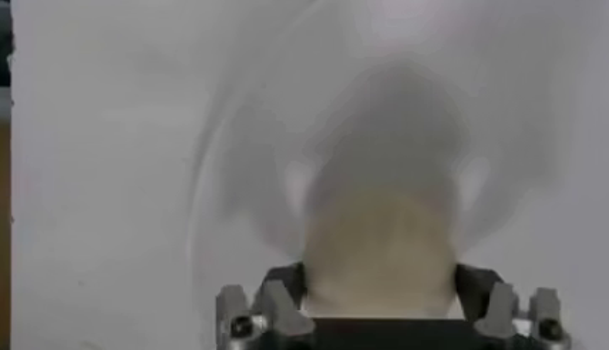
* **the plate at pixel (581, 114) depth (from camera):** 21.9 centimeters
* **Euclidean the spot at pixel (87, 84)–the plate at pixel (581, 114):** 25.1 centimeters
* **estimated depth of the spot at pixel (236, 152):** 22.7 centimeters
* **the spot at pixel (290, 111) distance from viewpoint:** 22.4 centimeters
